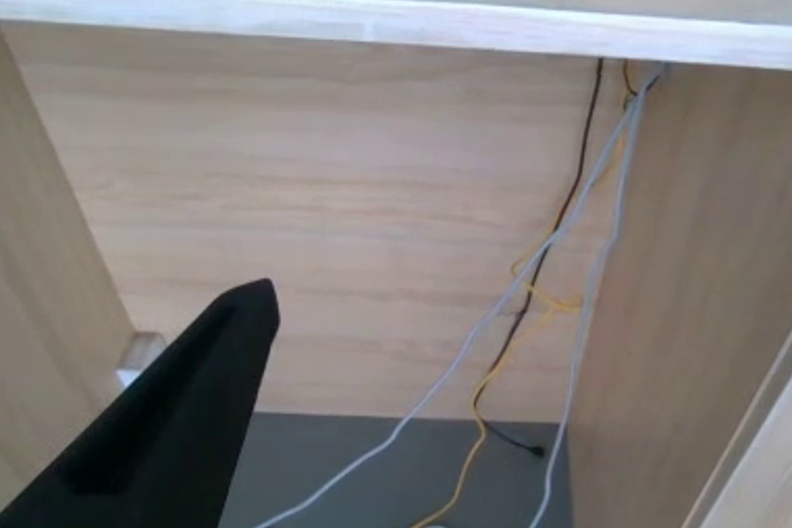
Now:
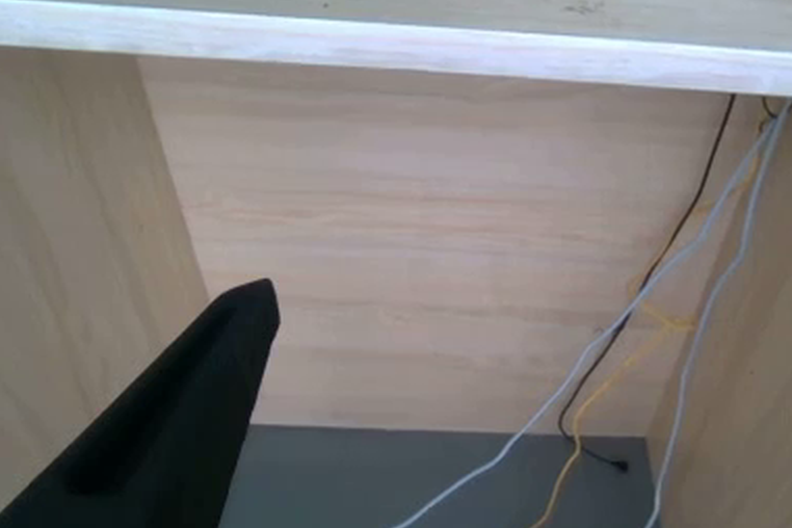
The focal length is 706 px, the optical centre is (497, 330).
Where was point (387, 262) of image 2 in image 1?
[283, 245]
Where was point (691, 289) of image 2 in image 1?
[587, 273]
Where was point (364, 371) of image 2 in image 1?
[277, 354]
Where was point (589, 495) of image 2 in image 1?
[502, 480]
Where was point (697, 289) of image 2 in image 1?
[593, 273]
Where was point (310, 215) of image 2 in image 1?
[201, 196]
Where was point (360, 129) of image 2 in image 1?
[237, 110]
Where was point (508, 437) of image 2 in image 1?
[427, 422]
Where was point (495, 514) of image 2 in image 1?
[406, 498]
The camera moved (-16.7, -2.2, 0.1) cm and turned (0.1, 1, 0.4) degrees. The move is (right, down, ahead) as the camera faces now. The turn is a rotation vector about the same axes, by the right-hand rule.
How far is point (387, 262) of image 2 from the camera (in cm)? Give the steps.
In image 1: (283, 245)
Lens distortion: small
With the camera's turn undone = (283, 245) rotated by (-0.1, -1, -0.4) degrees = (269, 247)
Disparity in x = 269 - 387 = -118 px
Pixels from centre = 269 - 497 = -228 px
Depth = (focal length * move right - pixels from centre * move ahead) / disparity = (706 * (-16.7) - (-228) * 0.1) / (-118) = (-11790.2 - (-22.8)) / (-118) = -11767.4 / (-118) = 99.7 cm
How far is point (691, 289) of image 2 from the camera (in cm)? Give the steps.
In image 1: (587, 273)
Lens distortion: small
With the camera's turn undone = (587, 273) rotated by (-0.1, -1, -0.4) degrees = (574, 274)
Disparity in x = 574 - 691 = -117 px
Pixels from centre = 574 - 497 = 77 px
Depth = (focal length * move right - pixels from centre * move ahead) / disparity = (706 * (-16.7) - 77 * 0.1) / (-117) = (-11790.2 - 7.7) / (-117) = -11797.9 / (-117) = 100.8 cm
